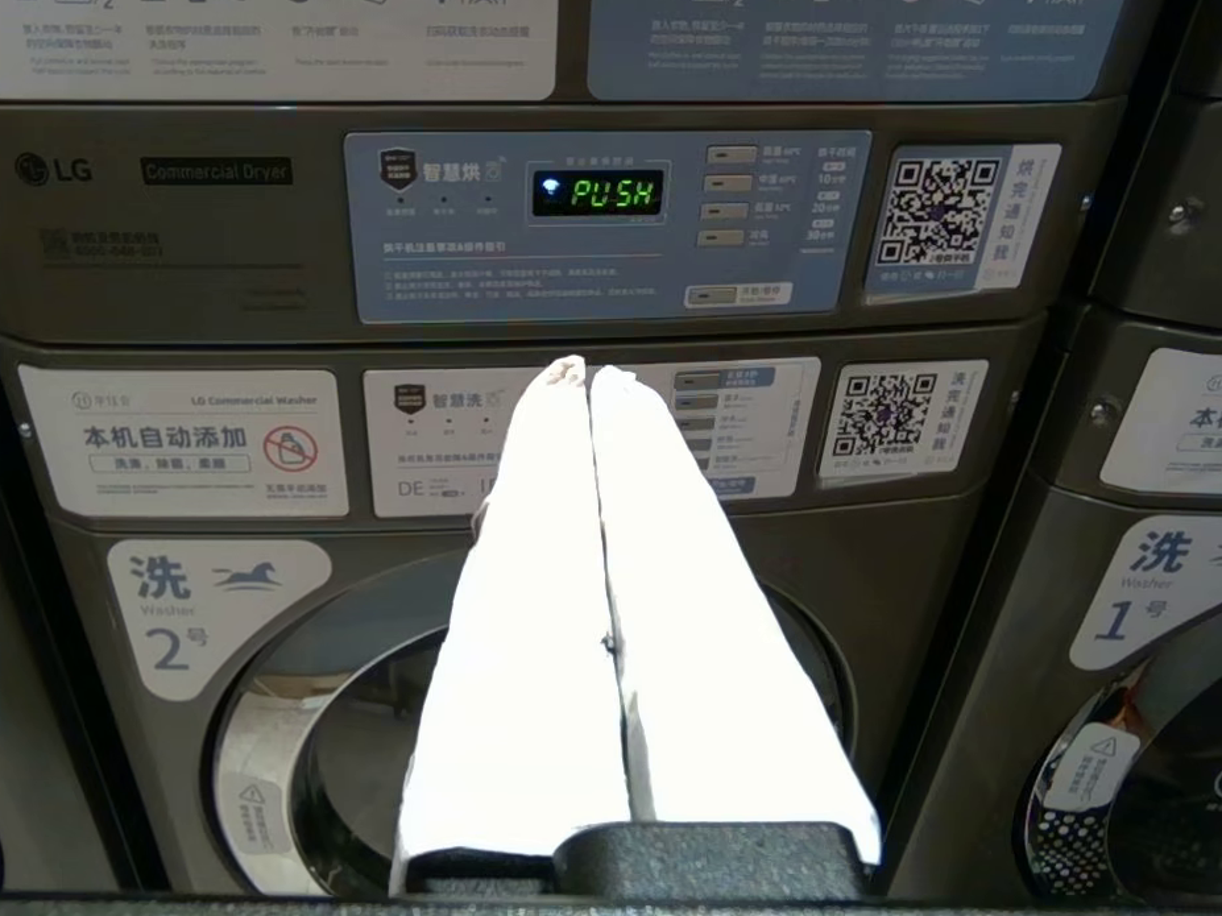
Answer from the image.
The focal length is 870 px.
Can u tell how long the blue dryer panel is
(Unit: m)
The longest measurement of the blue dryer panel is around 0.280m.

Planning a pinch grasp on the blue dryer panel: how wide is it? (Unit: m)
Width-wise, the blue dryer panel comes in at 0.104m.

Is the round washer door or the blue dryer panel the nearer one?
Out of the round washer door and the blue dryer panel, closest to the camera is the blue dryer panel.

